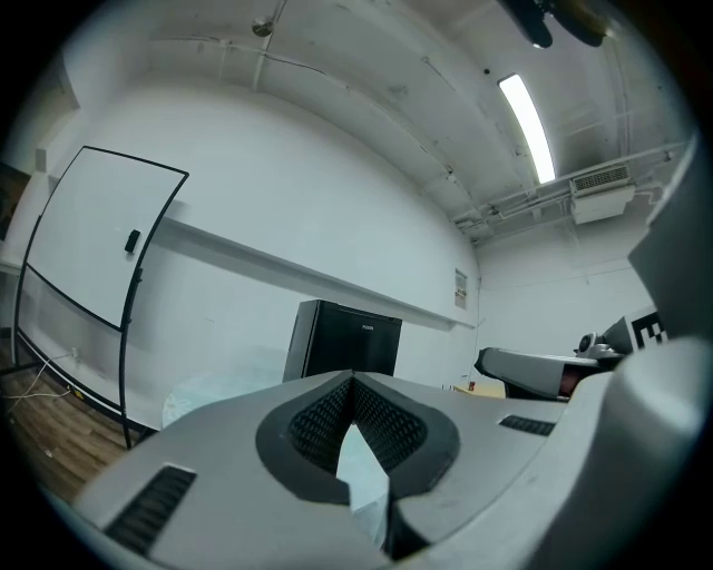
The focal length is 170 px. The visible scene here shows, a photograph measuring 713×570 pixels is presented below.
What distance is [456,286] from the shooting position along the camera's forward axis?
2219 millimetres

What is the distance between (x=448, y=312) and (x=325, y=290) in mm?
1628

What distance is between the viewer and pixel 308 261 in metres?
1.092

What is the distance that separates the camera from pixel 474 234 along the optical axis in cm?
263.6

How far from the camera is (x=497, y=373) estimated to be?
12.0cm

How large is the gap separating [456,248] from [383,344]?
234.0cm

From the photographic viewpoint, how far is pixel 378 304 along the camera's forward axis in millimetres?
1545

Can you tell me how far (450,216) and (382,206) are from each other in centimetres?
150.5

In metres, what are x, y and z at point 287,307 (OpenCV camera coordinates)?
(-0.484, 0.155, 1.114)

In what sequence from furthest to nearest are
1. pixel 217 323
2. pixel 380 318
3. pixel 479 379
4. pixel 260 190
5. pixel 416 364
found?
pixel 479 379, pixel 416 364, pixel 260 190, pixel 217 323, pixel 380 318

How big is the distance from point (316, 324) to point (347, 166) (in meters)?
1.511

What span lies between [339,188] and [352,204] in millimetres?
176

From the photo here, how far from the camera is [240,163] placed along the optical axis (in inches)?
34.52

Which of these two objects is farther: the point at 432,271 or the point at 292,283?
the point at 432,271

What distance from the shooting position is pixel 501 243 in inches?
97.25

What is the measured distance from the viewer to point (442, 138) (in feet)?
4.680

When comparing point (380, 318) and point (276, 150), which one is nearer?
point (380, 318)

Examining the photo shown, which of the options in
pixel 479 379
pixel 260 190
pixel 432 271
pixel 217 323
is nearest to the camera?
pixel 217 323

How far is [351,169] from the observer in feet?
4.648

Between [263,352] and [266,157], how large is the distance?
55.26 inches

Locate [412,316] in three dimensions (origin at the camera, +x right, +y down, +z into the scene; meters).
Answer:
(0.606, 0.344, 1.783)

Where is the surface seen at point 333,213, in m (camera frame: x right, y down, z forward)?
(-0.188, -0.569, 1.249)

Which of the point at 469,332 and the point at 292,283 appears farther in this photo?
the point at 469,332
